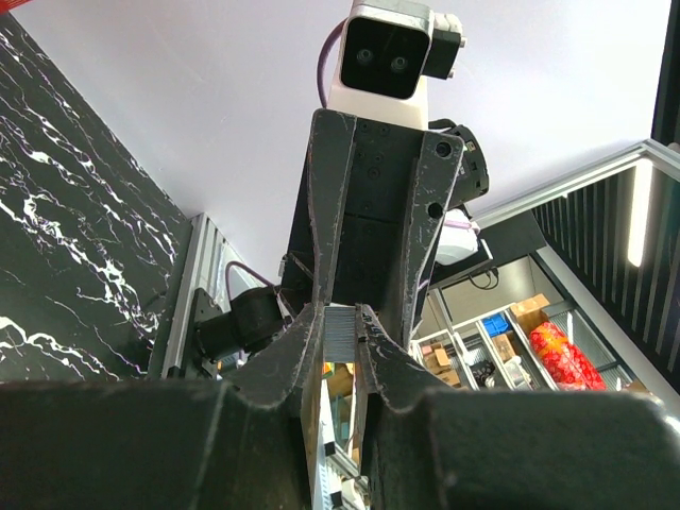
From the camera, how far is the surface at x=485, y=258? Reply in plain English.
Along the camera's viewing axis, the surface at x=485, y=258 is 0.555 metres out.
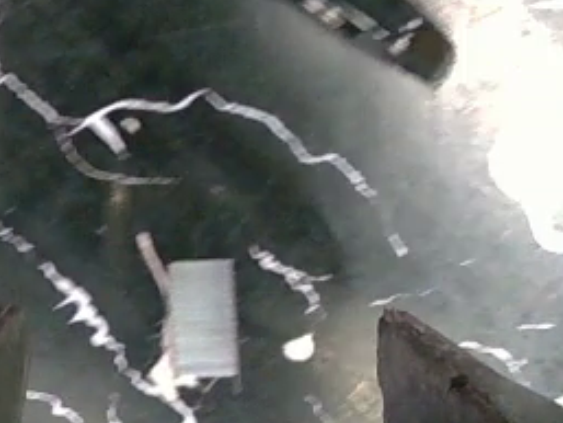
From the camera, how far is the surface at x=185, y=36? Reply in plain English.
Along the camera's viewing axis, the surface at x=185, y=36 is 0.154 metres out.
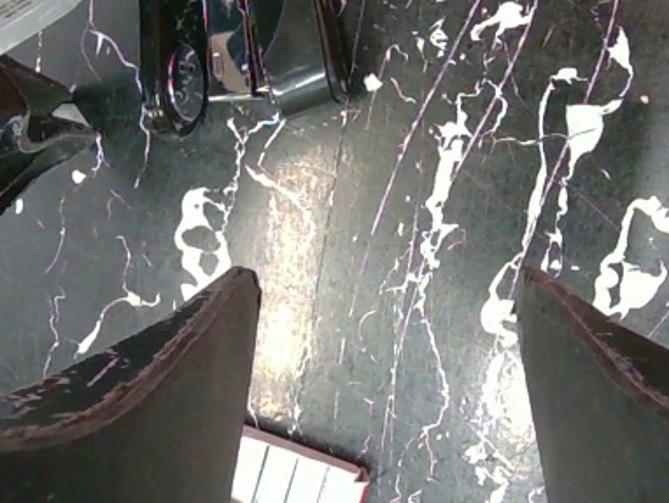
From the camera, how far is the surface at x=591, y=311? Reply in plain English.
Along the camera's viewing axis, the surface at x=591, y=311 is 0.113 metres out.
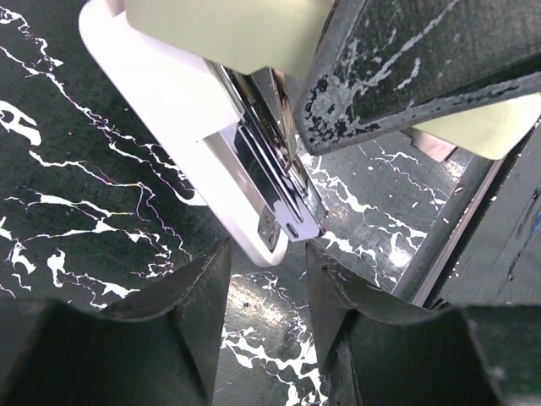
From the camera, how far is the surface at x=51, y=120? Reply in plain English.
Along the camera's viewing axis, the surface at x=51, y=120 is 0.195 metres out.
